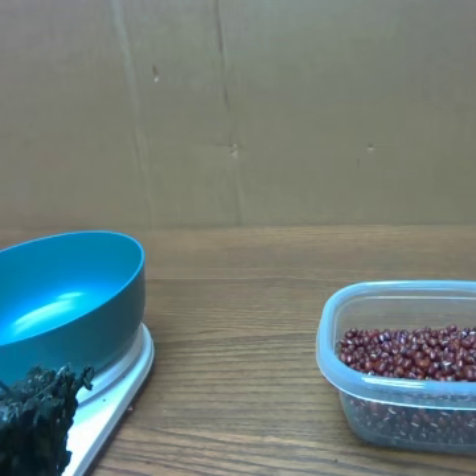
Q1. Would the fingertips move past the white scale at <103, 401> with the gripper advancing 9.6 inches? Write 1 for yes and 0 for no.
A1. 1

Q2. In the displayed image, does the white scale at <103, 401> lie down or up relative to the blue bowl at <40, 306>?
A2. down

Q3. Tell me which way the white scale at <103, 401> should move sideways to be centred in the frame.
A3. right

